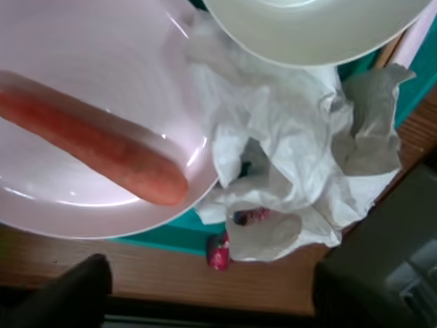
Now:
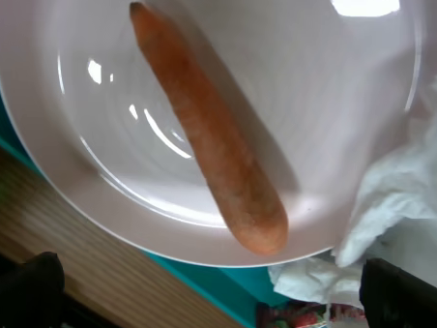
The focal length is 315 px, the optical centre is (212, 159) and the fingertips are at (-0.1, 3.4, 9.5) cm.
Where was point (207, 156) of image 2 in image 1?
[87, 159]
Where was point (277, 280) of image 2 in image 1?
[200, 215]
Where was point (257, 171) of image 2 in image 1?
[130, 153]
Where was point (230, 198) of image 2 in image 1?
[123, 179]
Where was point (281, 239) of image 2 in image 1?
[179, 189]
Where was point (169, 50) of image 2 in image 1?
[18, 109]
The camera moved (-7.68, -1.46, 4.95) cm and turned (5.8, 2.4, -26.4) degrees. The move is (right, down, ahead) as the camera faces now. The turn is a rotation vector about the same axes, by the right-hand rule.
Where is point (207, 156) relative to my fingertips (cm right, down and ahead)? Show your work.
Same point in image 1: (87, 159)
Lens distortion: small
Without the rotation = (87, 159) rotated by (-5.8, -2.4, 26.4) degrees = (79, 131)
Disparity in x = 79 − 207 = -128 px
Pixels from centre = 79 − 212 = -133 px
Depth = (focal length × move right − pixels from centre × move ahead) ÷ disparity = (315 × (-7.68) − (-133) × 4.95) ÷ (-128) = (-2419.2 − (-658.35)) ÷ (-128) = -1760.85 ÷ (-128) = 13.8 cm
Right of the camera = (x − centre x) × depth ÷ focal length = (207 − 212) × 13.8 ÷ 315 = -0.2 cm
Down from the camera = (y − centre y) × depth ÷ focal length = (156 − 159) × 13.8 ÷ 315 = -0.1 cm
Offset = (right, down, depth) − fingertips = (-0.2, -0.1, 13.8) − (-0.1, 3.4, 9.5) = (-0.1, -3.5, 4.3) cm
Would the fingertips close on that exact spot? no
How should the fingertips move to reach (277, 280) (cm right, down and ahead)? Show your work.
Same point in image 1: (200, 215)
Lens distortion: small
Without the rotation = (200, 215) rotated by (-5.8, -2.4, 26.4) degrees = (155, 233)
Disparity in x = 155 − 277 = -122 px
Pixels from centre = 155 − 212 = -57 px
Depth = (focal length × move right − pixels from centre × move ahead) ÷ disparity = (315 × (-7.68) − (-57) × 4.95) ÷ (-122) = (-2419.2 − (-282.15)) ÷ (-122) = -2137.05 ÷ (-122) = 17.5 cm
Right of the camera = (x − centre x) × depth ÷ focal length = (277 − 212) × 17.5 ÷ 315 = 3.6 cm
Down from the camera = (y − centre y) × depth ÷ focal length = (280 − 159) × 17.5 ÷ 315 = 6.7 cm
Offset = (right, down, depth) − fingertips = (3.6, 6.7, 17.5) − (-0.1, 3.4, 9.5) = (3.7, 3.3, 8.0) cm
Would the fingertips close on that exact spot? no
